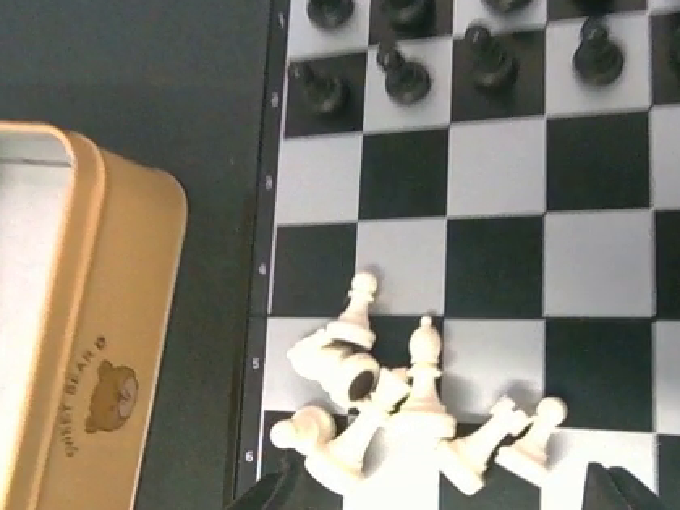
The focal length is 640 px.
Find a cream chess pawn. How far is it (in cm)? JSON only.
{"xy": [463, 457], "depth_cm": 18.0}
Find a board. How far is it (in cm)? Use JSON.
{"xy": [654, 248], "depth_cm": 18.4}
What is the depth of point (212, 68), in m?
0.264
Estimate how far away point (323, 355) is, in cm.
20.1
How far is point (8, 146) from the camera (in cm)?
25.6
